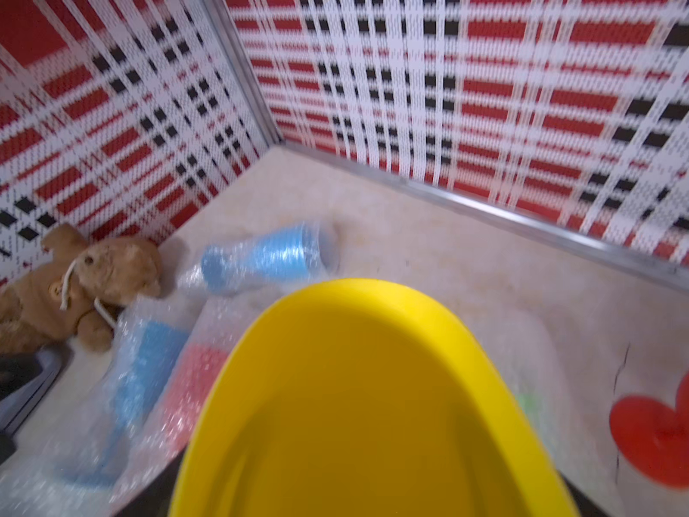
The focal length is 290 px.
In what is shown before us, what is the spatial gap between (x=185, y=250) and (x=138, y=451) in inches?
14.43

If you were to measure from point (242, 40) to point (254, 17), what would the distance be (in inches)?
3.00

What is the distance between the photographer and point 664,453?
0.277 metres

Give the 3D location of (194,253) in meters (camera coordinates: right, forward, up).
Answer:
(-0.299, 0.588, 0.010)

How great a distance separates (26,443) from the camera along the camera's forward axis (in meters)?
0.432

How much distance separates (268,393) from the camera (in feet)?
0.299

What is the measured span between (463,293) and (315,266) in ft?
0.718

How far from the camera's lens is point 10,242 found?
1.584ft

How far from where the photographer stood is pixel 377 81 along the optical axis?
49.5 cm

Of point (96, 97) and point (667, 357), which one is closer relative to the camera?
point (667, 357)

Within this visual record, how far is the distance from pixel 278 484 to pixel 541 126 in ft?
1.581

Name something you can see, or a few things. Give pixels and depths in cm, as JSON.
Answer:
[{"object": "teddy bear", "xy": [48, 286], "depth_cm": 47.7}]

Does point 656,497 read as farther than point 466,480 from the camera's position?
Yes

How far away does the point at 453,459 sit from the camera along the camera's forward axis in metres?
0.078

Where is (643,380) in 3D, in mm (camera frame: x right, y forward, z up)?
(336, 315, -127)

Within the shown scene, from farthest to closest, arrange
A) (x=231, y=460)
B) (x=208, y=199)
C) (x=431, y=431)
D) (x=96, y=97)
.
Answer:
(x=208, y=199) > (x=96, y=97) > (x=431, y=431) > (x=231, y=460)

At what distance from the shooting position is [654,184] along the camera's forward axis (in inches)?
14.08

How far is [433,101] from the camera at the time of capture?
46.3 cm
